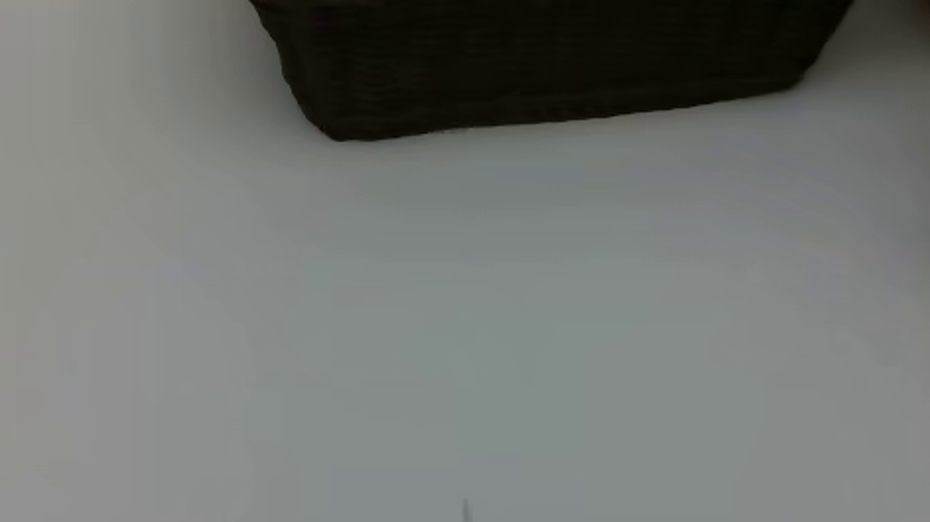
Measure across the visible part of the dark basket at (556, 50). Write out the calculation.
Physical size ≈ 25.3 cm
Opposite edges: (259, 11), (846, 11)
Size in pixels = 846 - 259 = 587 px
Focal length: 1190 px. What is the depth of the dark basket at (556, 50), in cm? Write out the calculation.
Distance = focal length × physical size / size in pixels = 1190 × 25.3 / 587 = 51.3 cm
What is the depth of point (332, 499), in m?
0.429
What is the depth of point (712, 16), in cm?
51.2
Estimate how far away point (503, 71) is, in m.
0.518
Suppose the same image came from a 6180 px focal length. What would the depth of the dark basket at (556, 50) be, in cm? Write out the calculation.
Distance = focal length × physical size / size in pixels = 6180 × 25.3 / 587 = 266.4 cm
